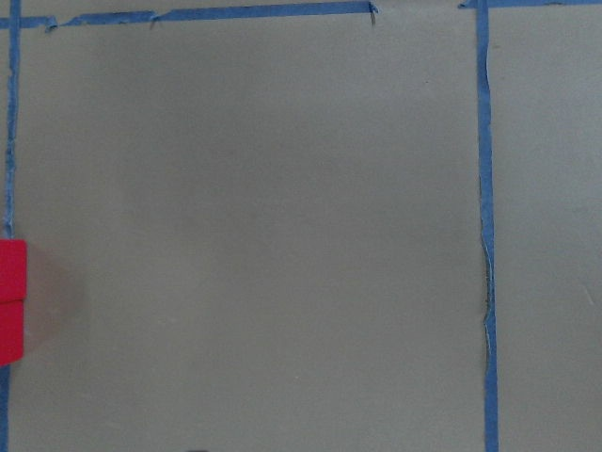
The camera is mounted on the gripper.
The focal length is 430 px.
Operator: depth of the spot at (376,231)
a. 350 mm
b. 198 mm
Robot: a.
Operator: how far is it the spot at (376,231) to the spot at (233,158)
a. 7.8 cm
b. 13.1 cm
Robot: b.
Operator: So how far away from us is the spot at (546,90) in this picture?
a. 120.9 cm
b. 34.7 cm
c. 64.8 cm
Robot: b.
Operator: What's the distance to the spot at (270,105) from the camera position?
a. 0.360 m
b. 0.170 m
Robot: a.
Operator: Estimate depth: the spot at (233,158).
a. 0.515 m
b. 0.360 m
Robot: b.
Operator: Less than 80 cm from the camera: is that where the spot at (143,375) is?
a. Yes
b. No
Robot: a.
